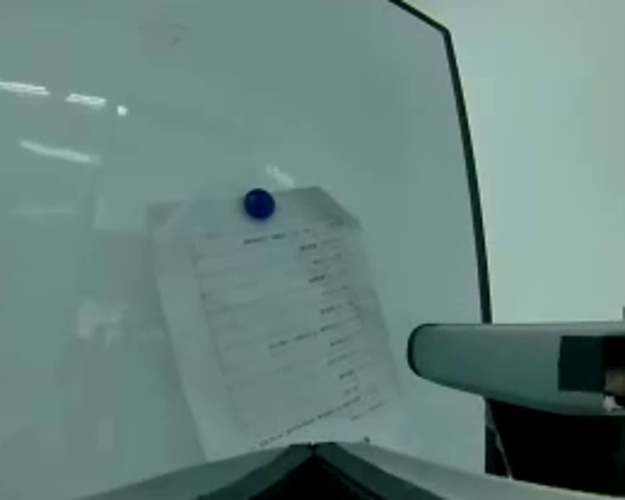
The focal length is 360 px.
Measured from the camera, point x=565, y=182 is 86.3 centimeters away.
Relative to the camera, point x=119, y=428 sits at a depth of 23.8 centimeters.
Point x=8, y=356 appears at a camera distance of 21.4 centimeters.
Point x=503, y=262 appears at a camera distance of 99.1 centimeters.
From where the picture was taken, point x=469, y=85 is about 118.5 centimeters away.
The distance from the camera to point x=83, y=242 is 26.2 centimeters.
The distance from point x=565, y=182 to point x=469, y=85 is 52.7 centimeters.
